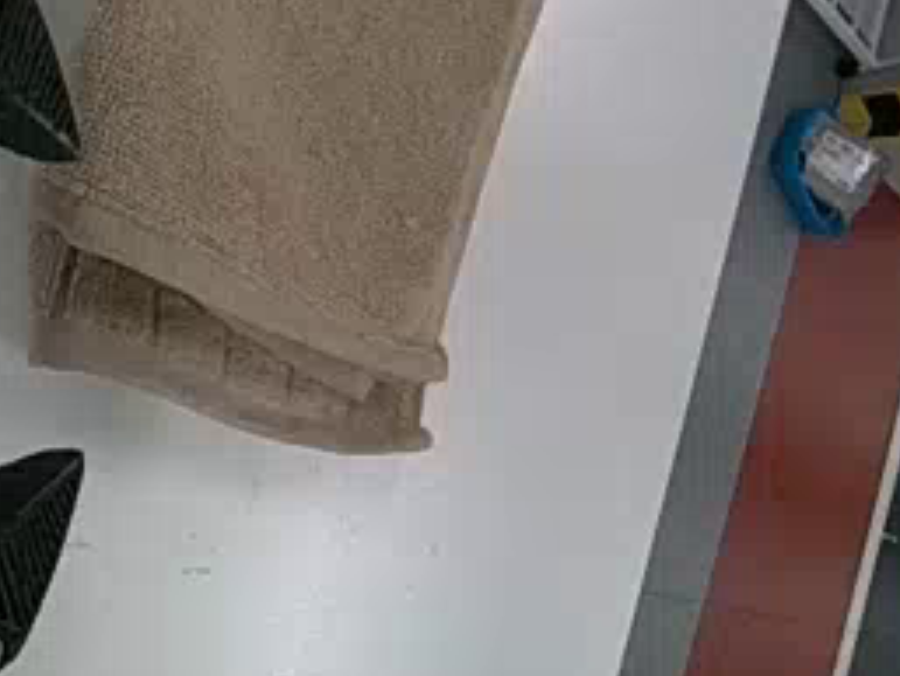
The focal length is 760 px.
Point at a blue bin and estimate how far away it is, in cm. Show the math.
Location: (796, 211)
Endpoints: (781, 130), (857, 213)
Apparent size = sqrt((857 - 781)**2 + (213 - 130)**2) = 113 px
True size ~ 28.7 cm
Depth = focal length * true size / apparent size = 760 * 28.7 / 113 = 193.0 cm
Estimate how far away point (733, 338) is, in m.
1.88
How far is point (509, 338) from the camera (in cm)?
35.7
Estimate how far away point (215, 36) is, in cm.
24.5
